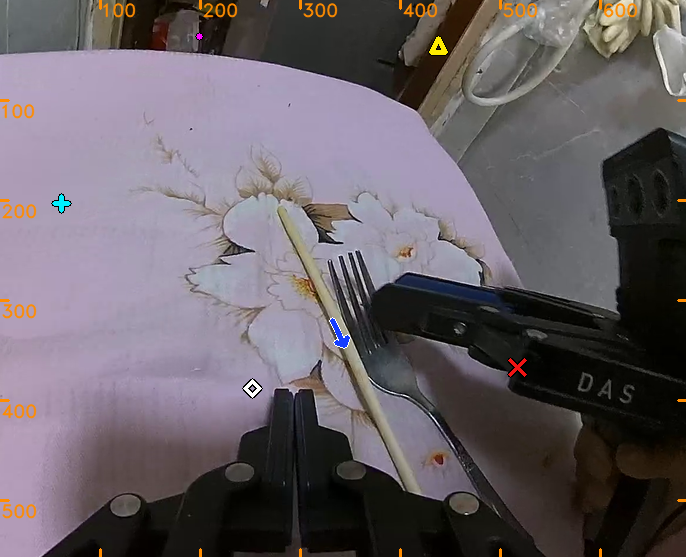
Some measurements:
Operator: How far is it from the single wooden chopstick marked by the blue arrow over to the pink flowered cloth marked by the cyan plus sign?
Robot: About 145 mm apart.
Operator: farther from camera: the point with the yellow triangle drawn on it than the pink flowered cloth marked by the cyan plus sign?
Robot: Yes.
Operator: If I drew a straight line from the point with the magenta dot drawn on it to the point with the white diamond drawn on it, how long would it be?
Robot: 1573 mm or so.
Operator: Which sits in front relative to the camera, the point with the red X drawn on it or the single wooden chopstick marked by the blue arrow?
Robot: The point with the red X drawn on it is closest.
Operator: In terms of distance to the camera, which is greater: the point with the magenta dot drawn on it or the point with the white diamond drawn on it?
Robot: The point with the magenta dot drawn on it sits farther back.
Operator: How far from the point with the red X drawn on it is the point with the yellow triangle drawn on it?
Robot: ~853 mm
